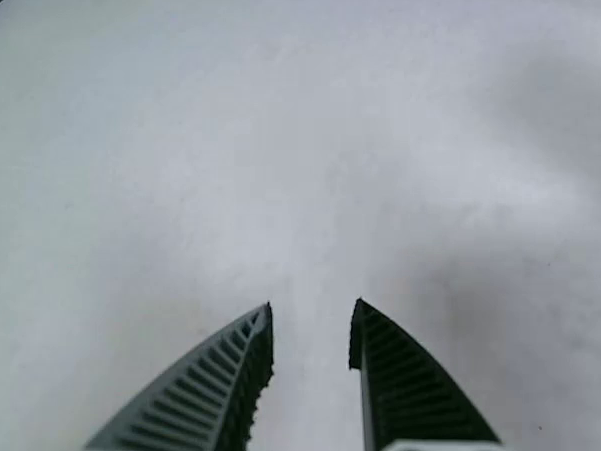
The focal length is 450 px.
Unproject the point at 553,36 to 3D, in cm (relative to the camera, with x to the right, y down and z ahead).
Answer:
(15.4, -11.5, 28.1)

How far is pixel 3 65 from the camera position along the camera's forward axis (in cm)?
33.4

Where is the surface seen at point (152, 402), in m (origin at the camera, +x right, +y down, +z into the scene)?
(-0.029, 0.034, 0.088)

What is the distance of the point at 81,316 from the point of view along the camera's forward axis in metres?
0.218

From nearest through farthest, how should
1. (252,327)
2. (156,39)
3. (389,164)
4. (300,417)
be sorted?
(252,327)
(300,417)
(389,164)
(156,39)

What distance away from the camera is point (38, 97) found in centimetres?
30.8

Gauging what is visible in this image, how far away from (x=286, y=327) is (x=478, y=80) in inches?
7.18

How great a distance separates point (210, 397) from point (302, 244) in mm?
143

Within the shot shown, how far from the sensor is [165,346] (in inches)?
8.20

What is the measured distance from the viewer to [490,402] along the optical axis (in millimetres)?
187

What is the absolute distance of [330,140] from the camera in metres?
0.260

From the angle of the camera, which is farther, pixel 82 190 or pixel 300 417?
pixel 82 190

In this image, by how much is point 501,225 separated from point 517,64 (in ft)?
0.363

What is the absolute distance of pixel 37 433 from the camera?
192mm

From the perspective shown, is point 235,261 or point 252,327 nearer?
point 252,327

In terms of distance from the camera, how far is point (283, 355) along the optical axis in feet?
0.671

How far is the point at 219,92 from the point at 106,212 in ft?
0.339

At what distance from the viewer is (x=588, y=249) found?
0.706 feet

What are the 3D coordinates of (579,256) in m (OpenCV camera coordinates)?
(0.128, 0.014, 0.214)

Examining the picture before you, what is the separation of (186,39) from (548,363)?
293 mm

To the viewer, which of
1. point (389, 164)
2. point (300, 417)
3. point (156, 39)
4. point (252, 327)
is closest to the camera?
point (252, 327)

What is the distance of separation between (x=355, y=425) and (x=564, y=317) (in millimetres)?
102
